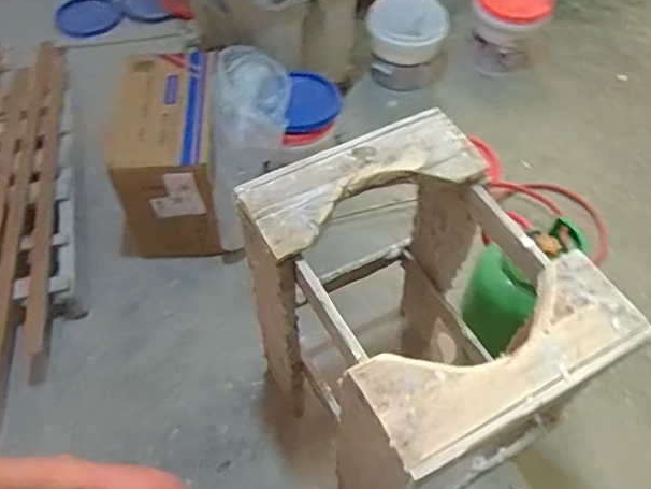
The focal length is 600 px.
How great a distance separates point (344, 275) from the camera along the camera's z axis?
1.463m

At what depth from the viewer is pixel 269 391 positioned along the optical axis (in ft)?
5.172

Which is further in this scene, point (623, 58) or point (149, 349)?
point (623, 58)

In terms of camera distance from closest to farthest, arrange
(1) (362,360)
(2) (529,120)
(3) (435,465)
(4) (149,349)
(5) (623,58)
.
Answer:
(3) (435,465)
(1) (362,360)
(4) (149,349)
(2) (529,120)
(5) (623,58)

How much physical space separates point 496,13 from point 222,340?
1.590 metres

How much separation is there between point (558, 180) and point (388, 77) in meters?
0.693

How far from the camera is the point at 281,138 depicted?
1671 millimetres

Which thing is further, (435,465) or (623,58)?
(623,58)

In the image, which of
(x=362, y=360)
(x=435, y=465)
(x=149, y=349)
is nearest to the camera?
(x=435, y=465)

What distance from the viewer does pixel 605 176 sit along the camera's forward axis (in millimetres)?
2034

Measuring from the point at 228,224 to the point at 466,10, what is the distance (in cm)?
133.9

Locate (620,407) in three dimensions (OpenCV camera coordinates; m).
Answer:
(0.773, 0.428, 1.562)

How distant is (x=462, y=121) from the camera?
2161mm

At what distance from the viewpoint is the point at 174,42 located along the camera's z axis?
93.11 inches

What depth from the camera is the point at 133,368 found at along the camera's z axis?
5.308 ft

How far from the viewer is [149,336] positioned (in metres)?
1.654

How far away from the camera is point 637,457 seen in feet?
4.938

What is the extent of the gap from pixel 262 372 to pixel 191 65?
890 millimetres

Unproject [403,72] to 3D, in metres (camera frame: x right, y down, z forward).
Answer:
(0.281, -0.619, 2.152)

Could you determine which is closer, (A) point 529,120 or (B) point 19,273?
(B) point 19,273

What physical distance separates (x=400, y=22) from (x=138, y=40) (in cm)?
108.9

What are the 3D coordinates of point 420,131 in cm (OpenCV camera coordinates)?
(17.1, -20.3, 107.5)

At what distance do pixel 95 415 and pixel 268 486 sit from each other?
1.593 ft
